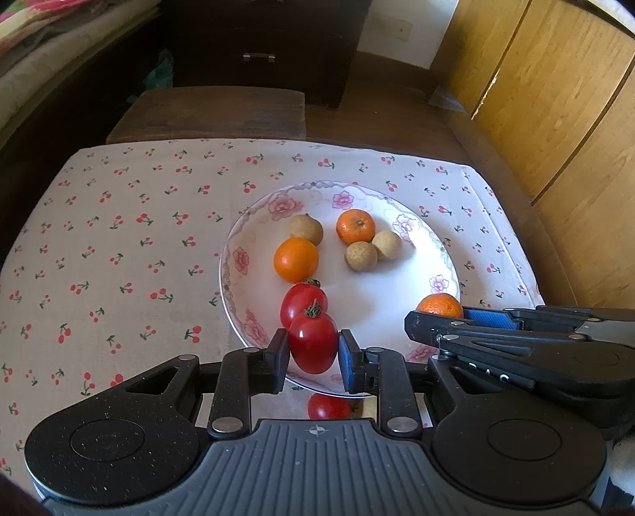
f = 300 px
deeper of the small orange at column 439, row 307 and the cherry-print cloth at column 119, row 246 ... cherry-print cloth
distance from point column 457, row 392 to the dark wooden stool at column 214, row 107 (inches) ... 17
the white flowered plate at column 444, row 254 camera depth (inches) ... 10
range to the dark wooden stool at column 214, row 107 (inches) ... 14
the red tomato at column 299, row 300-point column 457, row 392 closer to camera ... point column 457, row 392
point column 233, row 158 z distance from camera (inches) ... 12
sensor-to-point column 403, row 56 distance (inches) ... 41
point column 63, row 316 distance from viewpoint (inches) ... 7
